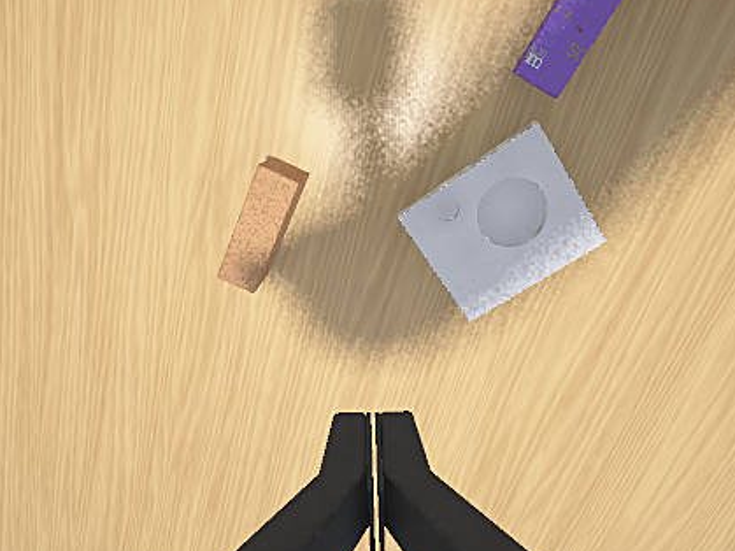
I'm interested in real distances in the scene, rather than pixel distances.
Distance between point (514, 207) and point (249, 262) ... 15.0 cm
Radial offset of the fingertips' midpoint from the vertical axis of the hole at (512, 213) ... 7.3 cm
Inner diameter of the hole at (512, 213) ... 3.9 cm
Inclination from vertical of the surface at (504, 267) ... 90 deg
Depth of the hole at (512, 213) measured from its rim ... 0.6 cm
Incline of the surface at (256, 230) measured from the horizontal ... 0 deg
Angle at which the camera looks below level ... 71 deg
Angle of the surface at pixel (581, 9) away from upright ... 90 deg
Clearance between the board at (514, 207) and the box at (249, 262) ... 5.5 cm
